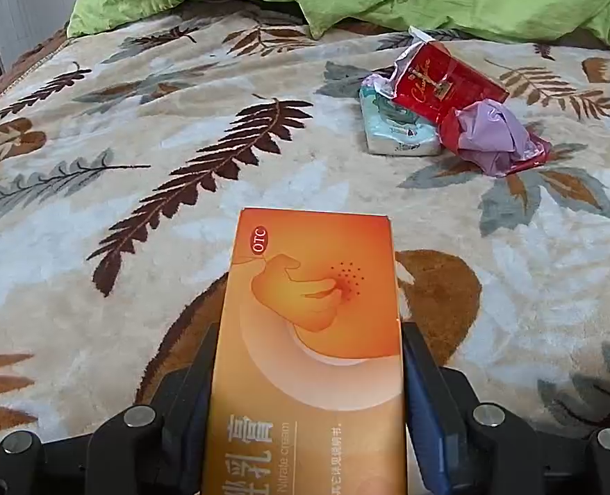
### How far is pixel (0, 255) from pixel (595, 313)?
A) 0.210 metres
B) 0.076 metres
C) 0.126 metres
D) 0.348 metres
D

### At what distance from the camera does pixel (350, 444) appear?
A) 0.061 metres
B) 0.088 metres
C) 0.042 metres
D) 0.127 metres
B

### Find the depth of pixel (599, 378).
A) 0.078 metres
B) 0.041 metres
C) 0.150 metres
D) 0.288 metres
C

### Calculate the distance from pixel (360, 145) to pixel (350, 444).
A) 0.252 metres
B) 0.416 metres
C) 0.686 metres
D) 1.132 metres
A

### How much further from the lens than pixel (0, 255) is pixel (360, 145)?
A) 0.081 metres
B) 0.136 metres
A

